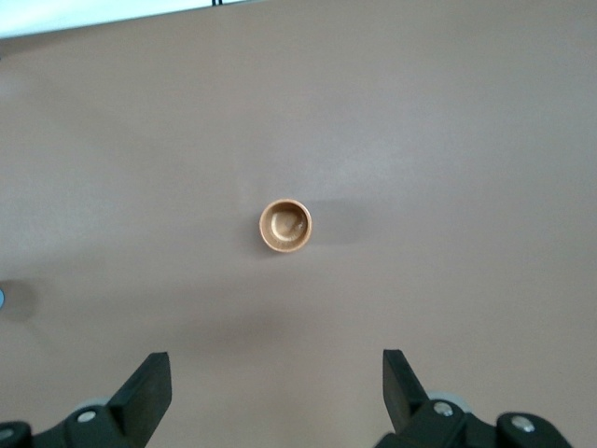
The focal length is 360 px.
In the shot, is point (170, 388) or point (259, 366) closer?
point (170, 388)

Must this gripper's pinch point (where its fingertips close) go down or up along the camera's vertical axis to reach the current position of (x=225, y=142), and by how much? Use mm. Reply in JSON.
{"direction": "up", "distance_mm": 215}

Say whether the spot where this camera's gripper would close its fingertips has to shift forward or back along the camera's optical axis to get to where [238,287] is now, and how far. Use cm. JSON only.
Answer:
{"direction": "forward", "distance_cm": 52.2}

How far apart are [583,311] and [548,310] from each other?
6.6 centimetres

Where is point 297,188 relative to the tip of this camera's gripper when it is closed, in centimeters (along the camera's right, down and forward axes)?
(0.4, -12.9, 51.1)

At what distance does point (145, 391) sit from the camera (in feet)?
0.411

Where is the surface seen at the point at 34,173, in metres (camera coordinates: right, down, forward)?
(-0.507, -0.100, 0.682)

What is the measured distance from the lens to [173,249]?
2.245ft

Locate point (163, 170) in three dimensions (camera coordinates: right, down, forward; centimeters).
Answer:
(-25.8, -10.4, 67.8)

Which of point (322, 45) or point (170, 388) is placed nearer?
point (170, 388)

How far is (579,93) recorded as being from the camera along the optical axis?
65.9 cm

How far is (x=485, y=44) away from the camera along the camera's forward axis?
0.658 meters

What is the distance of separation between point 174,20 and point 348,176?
0.434m

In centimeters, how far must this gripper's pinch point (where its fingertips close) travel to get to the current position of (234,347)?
56.7

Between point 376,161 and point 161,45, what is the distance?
1.488 feet

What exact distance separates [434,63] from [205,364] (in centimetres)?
71.1

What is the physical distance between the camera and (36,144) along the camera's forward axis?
679 mm

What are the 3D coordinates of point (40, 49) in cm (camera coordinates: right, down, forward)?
(-48.7, -32.9, 67.0)

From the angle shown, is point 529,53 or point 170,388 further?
point 529,53

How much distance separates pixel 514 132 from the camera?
2.177 feet

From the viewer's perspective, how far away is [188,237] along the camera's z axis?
68.3cm

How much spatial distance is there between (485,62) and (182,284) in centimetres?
70.1

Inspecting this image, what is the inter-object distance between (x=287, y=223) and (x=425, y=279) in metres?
0.281

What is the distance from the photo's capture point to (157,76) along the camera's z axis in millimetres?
670

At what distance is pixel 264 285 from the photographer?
684mm
